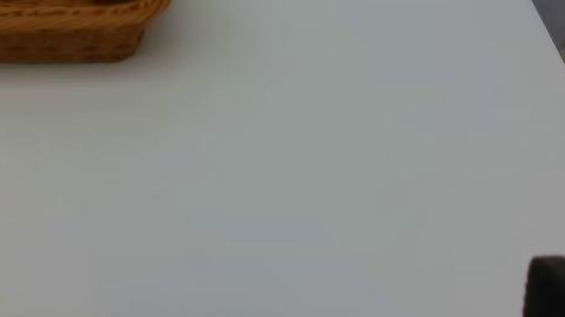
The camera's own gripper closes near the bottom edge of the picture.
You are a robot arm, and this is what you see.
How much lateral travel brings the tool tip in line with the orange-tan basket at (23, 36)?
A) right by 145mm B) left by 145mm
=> B)
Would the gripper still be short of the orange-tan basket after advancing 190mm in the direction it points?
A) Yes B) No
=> A)
